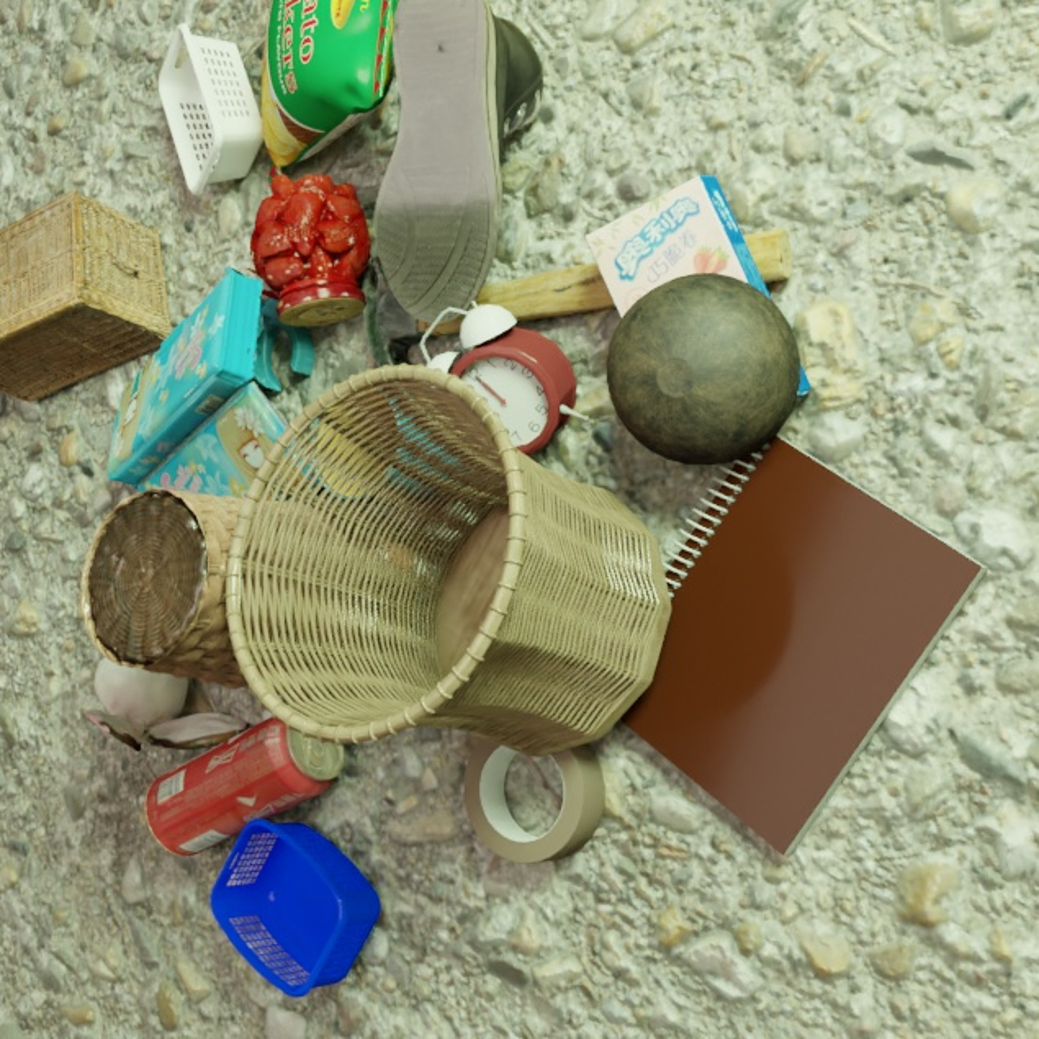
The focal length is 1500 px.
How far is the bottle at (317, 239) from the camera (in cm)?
117.4
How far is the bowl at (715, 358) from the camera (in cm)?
92.5
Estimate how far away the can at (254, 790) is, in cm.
113.6
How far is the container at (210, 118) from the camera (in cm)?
126.8
